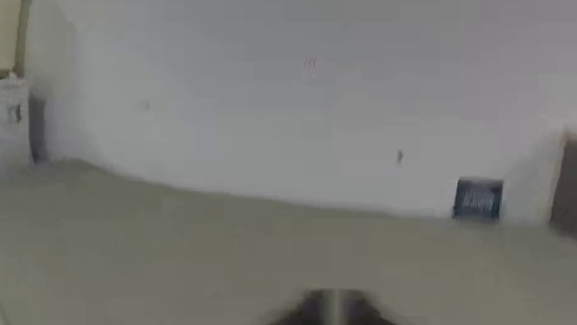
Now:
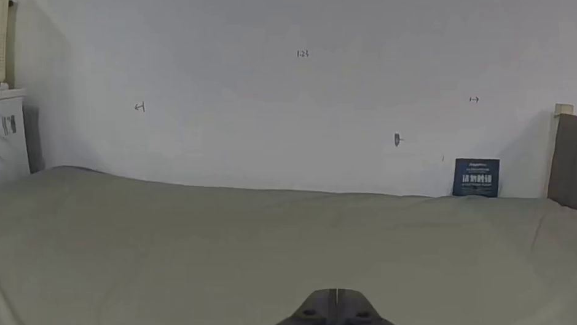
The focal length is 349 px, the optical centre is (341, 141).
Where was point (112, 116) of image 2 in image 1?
[116, 113]
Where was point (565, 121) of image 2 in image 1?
[572, 146]
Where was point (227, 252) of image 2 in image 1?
[217, 259]
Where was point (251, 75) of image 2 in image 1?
[257, 81]
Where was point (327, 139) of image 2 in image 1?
[329, 151]
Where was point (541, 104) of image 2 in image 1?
[547, 127]
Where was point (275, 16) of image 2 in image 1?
[285, 24]
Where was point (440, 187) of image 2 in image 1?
[441, 207]
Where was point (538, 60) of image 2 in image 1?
[548, 83]
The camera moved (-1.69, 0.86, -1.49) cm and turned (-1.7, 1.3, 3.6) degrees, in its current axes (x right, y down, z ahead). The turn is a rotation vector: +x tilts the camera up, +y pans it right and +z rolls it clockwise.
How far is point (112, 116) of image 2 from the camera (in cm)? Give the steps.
In image 1: (116, 113)
Lens distortion: too large to triangulate
Estimated depth ~ 121.9 cm
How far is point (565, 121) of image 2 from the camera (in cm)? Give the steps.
In image 1: (572, 146)
Lens distortion: too large to triangulate
Estimated depth ~ 105.3 cm
